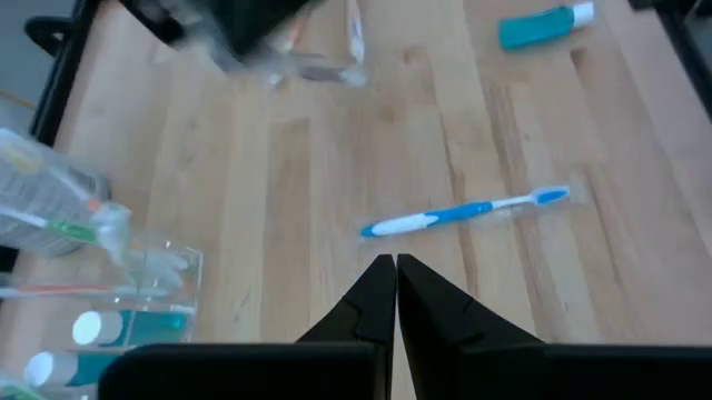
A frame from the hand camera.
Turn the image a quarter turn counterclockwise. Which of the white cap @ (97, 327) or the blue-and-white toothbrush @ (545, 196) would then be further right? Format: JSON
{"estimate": "the white cap"}

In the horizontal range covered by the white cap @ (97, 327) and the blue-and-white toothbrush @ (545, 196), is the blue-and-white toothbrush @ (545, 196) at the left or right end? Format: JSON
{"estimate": "right"}

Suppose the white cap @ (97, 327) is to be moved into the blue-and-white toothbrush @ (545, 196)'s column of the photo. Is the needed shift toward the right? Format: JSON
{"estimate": "yes"}

